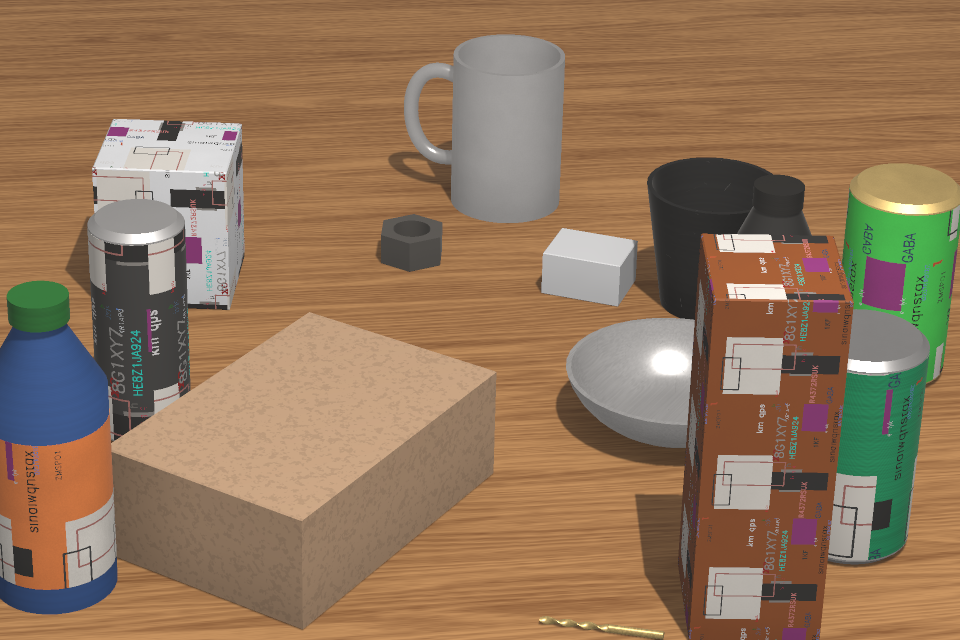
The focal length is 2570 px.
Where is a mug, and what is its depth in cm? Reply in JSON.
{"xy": [499, 126], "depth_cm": 168.9}
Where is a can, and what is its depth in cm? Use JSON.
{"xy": [139, 307], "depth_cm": 140.4}
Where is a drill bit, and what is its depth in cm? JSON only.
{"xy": [606, 627], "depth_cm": 129.8}
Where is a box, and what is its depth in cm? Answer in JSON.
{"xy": [188, 184], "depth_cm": 156.1}
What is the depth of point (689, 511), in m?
1.299
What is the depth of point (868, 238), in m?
1.488
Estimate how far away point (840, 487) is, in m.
1.335
